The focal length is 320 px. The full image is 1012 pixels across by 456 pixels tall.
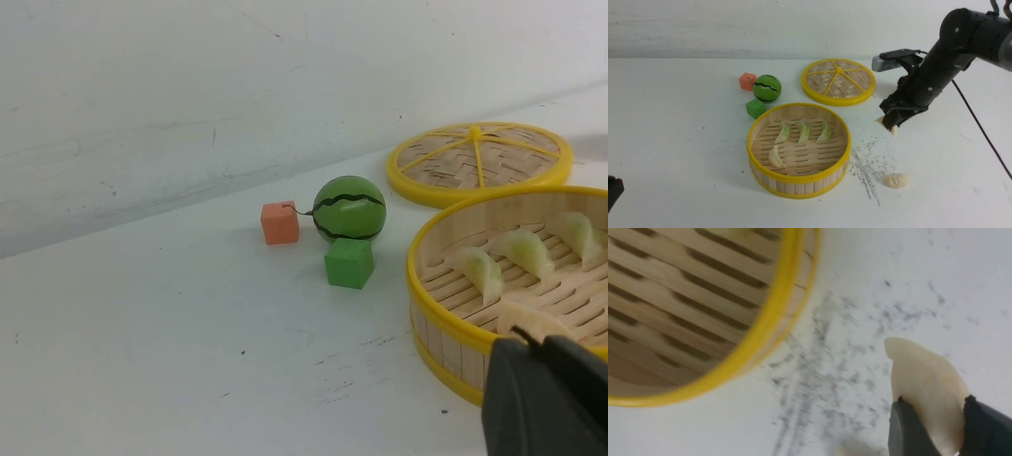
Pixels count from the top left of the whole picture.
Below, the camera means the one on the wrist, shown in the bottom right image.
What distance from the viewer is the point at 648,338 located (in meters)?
0.215

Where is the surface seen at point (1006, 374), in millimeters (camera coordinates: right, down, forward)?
(125, 20, 207)

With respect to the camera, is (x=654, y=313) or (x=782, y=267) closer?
(x=782, y=267)

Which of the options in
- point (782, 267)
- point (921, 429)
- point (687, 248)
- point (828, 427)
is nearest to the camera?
point (921, 429)

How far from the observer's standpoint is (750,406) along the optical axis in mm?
242

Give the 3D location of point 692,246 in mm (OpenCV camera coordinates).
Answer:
(-72, -59, 202)

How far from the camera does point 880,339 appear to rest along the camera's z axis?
220 mm

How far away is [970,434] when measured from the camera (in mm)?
102

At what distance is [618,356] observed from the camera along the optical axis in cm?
21.9

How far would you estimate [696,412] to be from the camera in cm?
25.1

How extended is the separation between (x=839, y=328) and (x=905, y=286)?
0.051 metres

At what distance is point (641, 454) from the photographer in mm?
264

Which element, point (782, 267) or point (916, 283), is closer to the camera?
point (782, 267)

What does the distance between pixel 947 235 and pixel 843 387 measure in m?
0.119

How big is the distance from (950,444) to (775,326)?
0.098m

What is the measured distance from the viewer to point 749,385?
0.240m

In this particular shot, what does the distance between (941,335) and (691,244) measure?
168 mm
